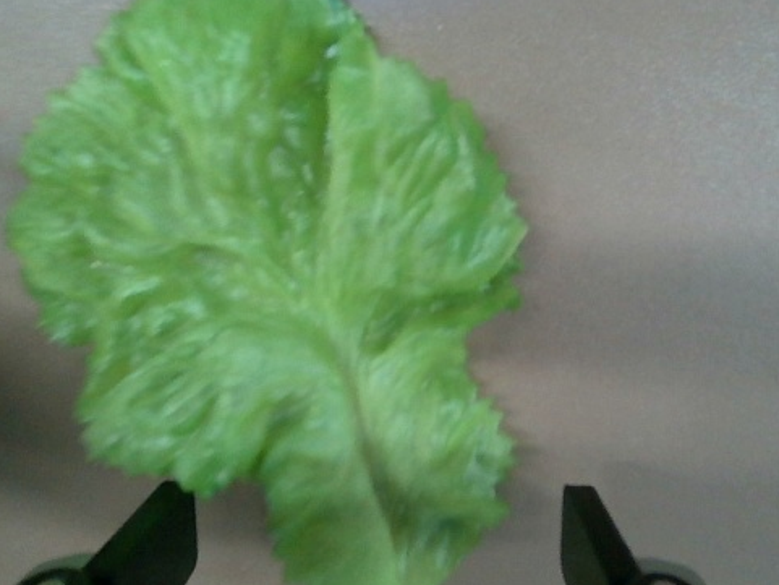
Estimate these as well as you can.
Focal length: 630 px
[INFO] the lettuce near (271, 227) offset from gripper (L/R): left 2.5 centimeters
